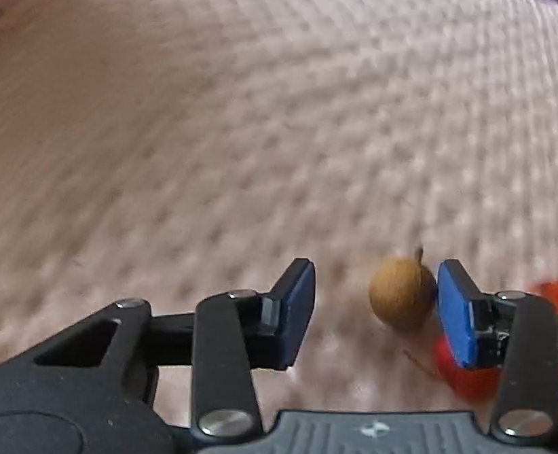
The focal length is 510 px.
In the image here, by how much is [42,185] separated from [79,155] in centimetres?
2.5

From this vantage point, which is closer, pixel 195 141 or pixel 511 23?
pixel 195 141

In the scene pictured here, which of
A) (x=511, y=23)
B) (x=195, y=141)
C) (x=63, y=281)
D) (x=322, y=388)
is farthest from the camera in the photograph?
(x=511, y=23)

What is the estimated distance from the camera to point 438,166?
23.6cm

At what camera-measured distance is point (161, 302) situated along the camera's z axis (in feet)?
0.595

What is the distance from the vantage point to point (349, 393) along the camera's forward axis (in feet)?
0.529

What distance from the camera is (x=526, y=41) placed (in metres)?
0.332

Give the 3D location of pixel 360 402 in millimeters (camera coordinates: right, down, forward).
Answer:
(25, 58, 159)

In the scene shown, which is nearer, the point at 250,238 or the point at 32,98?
the point at 250,238

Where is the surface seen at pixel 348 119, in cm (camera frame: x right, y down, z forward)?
(3.6, -5.5, 25.7)

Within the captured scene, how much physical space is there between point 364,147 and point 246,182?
0.206 ft

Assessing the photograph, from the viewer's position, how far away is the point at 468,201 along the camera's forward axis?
0.221m

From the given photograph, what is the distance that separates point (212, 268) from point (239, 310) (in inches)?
3.43

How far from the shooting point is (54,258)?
0.190m

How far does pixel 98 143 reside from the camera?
0.768 ft

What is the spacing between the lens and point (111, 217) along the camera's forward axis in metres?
0.206

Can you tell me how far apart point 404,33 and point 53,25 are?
9.76 inches
